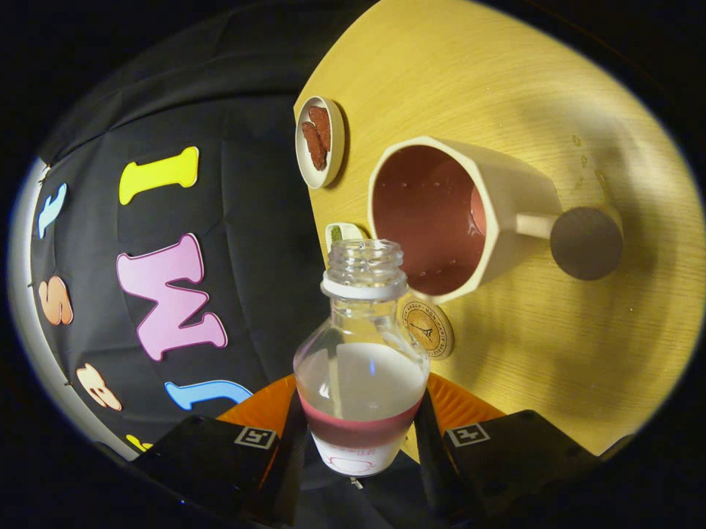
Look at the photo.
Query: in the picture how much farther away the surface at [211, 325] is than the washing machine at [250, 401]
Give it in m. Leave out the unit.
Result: Not in view
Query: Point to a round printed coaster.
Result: [427, 328]
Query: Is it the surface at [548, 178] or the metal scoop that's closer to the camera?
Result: Not found
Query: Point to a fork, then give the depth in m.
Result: No fork in this image
